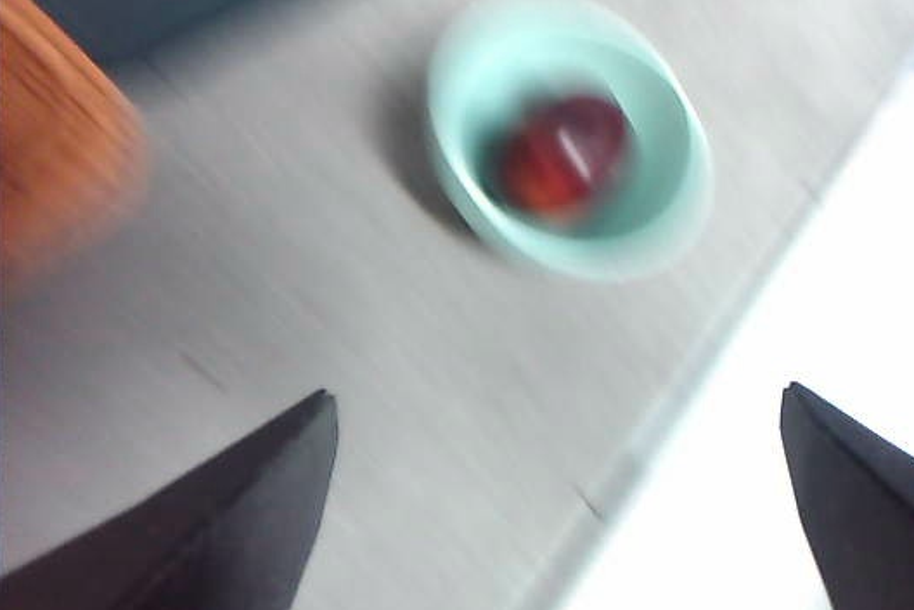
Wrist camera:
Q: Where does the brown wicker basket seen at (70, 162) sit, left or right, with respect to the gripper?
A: Should be left.
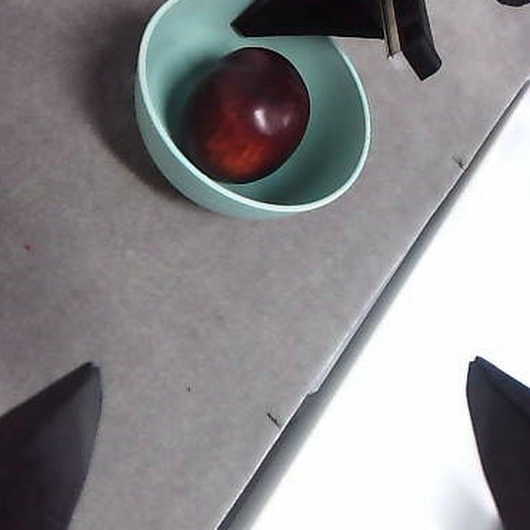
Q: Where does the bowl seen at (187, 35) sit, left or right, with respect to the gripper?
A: Should be left.
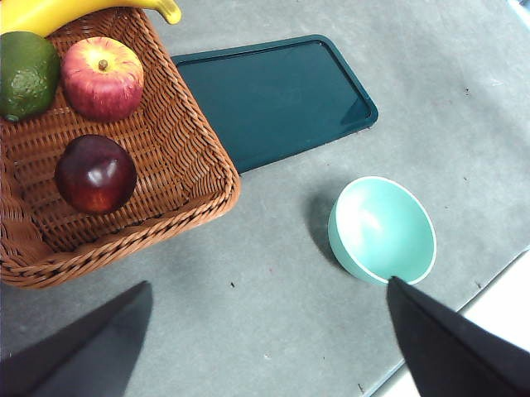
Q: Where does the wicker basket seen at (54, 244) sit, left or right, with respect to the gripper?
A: Should be left.
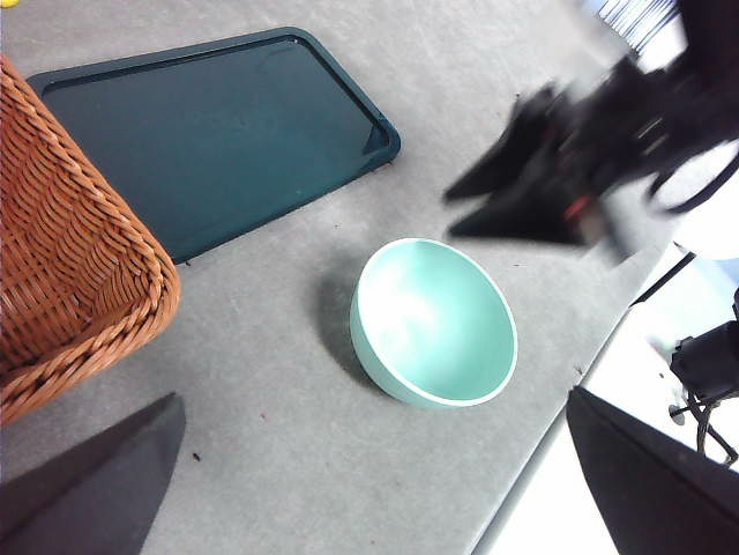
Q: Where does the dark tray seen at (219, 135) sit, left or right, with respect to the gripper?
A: Should be left.
